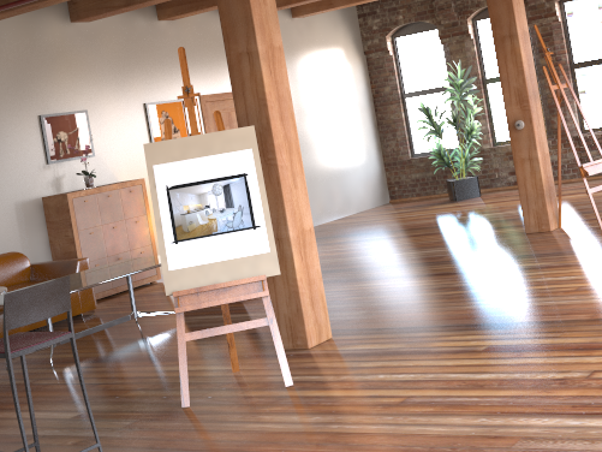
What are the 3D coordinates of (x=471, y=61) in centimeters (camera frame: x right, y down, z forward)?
(267, -256, 1637)

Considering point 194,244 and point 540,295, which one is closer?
point 194,244

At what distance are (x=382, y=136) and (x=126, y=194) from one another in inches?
248

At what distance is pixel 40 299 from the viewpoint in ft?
17.0

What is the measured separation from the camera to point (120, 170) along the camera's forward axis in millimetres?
12790

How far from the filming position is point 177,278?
6521 mm

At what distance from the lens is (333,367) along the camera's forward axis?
6.74 metres

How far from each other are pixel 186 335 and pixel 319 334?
1.28 metres

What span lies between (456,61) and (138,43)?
5.56m

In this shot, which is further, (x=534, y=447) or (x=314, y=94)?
(x=314, y=94)

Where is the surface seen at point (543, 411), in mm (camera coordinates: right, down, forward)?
(1143, 869, 5054)

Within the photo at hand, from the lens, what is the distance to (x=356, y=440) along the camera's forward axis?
5.17m

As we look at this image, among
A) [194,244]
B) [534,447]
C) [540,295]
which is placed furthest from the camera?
[540,295]

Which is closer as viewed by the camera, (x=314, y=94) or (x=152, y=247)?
(x=152, y=247)

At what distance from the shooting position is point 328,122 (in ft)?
53.8

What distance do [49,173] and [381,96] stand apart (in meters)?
6.98

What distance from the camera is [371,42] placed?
56.6 ft

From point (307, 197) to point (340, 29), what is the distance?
9846 mm

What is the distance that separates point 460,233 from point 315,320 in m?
4.91

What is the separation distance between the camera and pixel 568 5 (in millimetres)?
15441

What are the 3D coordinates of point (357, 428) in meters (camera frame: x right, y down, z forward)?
(0.28, 0.99, 5.36)

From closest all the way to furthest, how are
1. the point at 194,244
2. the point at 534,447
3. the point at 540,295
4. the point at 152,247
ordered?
the point at 534,447 < the point at 194,244 < the point at 540,295 < the point at 152,247

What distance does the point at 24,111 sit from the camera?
11706mm
